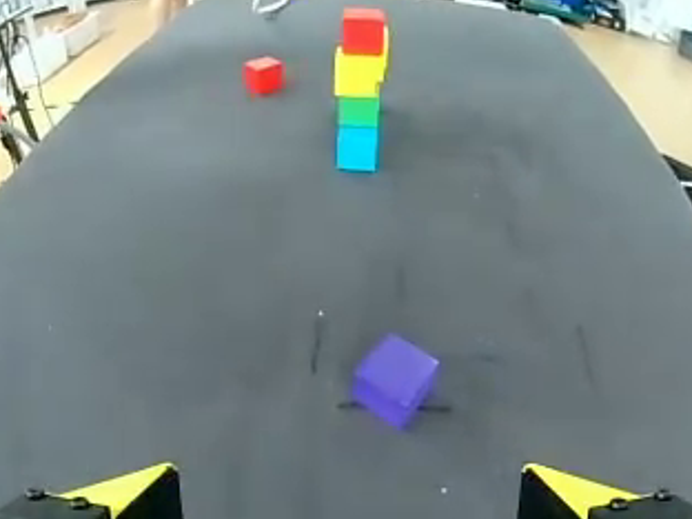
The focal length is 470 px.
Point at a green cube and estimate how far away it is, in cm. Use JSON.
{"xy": [355, 112], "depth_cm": 33.0}
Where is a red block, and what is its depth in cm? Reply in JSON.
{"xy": [364, 25], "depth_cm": 28.9}
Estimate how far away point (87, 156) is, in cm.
37.7
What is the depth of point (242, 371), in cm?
24.6
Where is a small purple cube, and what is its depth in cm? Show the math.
Position in the image: (393, 378)
Opposite edges: (363, 358), (424, 399)
Size in pixels = √((424 - 363)² + (399 - 358)²) = 73 px
True size ≈ 3.4 cm
Distance = focal length × true size / size in pixels = 470 × 3.4 / 73 = 21.9 cm
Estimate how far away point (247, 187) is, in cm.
34.3
